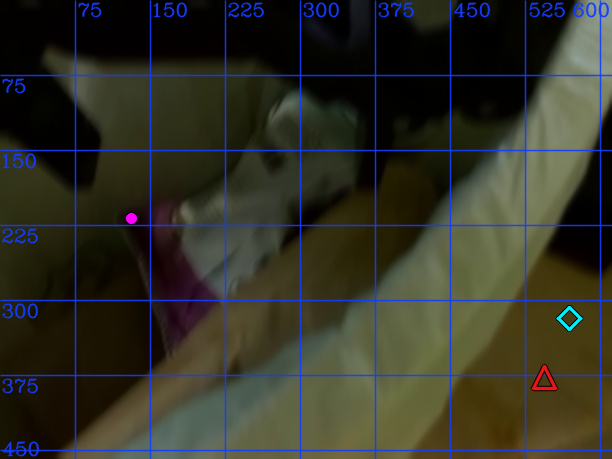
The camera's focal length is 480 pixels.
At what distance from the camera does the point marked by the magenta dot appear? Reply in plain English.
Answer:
21.0 cm, roughly.
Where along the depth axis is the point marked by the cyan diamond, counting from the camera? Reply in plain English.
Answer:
Depth: 27.8 cm.
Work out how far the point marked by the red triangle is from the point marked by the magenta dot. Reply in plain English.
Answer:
I'd say 23.3 cm.
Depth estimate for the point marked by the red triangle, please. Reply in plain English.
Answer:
Roughly 26.5 cm.
